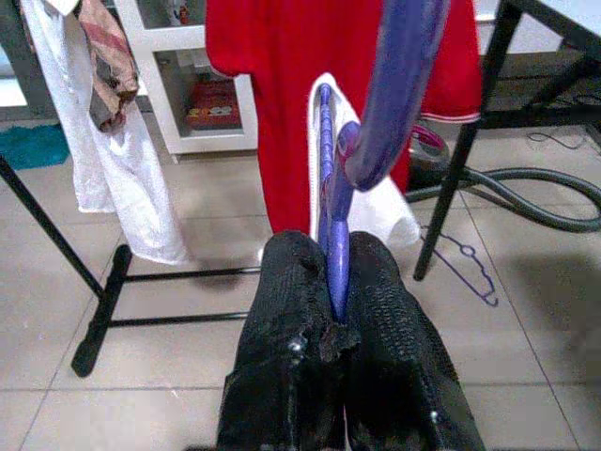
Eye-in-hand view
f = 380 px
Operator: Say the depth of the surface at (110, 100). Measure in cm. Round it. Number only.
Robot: 50
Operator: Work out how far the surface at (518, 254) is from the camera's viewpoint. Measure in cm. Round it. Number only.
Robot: 103
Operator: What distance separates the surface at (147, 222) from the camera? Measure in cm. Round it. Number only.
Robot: 69
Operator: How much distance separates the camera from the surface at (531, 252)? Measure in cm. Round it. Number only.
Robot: 104
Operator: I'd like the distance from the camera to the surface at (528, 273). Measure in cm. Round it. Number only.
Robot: 99
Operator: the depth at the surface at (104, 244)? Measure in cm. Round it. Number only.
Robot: 110
